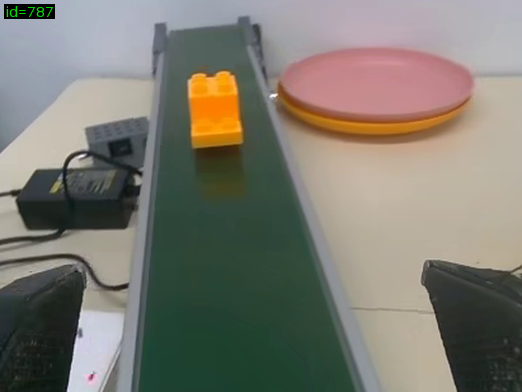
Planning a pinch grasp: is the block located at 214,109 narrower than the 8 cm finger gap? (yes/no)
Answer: Yes
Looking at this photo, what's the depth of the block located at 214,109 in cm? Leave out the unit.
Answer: 35.2
